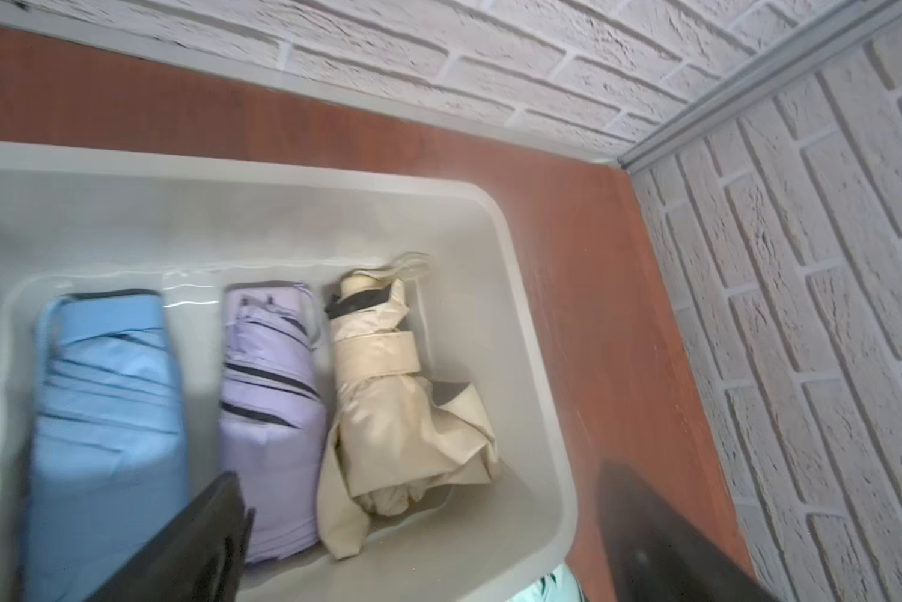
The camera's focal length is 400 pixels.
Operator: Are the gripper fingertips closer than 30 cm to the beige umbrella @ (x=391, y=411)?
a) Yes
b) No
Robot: a)
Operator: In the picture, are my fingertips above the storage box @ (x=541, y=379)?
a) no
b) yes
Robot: a)
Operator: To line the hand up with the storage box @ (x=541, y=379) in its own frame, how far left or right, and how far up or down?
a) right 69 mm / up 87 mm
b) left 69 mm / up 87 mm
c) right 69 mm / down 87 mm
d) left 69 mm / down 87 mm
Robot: c)
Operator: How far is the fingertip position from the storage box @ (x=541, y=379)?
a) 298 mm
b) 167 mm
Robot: b)
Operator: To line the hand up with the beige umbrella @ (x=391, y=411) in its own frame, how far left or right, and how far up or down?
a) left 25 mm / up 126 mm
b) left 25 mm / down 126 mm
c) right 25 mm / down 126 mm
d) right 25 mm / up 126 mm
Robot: b)
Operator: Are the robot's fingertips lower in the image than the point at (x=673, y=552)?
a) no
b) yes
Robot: a)
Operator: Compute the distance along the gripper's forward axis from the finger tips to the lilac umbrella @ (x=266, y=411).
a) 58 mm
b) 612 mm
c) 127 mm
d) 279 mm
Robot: c)
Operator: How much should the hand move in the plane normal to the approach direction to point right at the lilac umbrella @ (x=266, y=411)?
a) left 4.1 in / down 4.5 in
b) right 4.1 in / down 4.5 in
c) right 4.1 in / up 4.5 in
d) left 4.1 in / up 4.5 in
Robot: a)
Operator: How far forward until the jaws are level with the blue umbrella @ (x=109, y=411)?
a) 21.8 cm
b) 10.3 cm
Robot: b)
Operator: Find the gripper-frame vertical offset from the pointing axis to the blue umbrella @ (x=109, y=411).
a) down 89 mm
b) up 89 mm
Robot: a)
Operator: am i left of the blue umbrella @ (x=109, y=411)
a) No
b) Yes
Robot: a)
